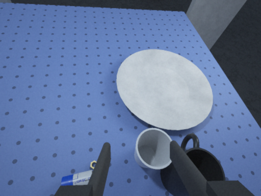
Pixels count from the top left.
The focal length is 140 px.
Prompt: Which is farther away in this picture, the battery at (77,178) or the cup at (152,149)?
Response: cup

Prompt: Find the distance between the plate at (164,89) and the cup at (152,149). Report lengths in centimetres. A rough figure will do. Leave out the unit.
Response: 17

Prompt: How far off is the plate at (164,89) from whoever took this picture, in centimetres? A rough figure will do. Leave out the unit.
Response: 40

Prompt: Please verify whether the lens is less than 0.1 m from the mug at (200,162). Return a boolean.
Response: False

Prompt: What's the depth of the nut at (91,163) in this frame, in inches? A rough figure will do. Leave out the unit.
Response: 11

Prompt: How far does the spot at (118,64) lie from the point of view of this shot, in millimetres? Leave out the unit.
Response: 428

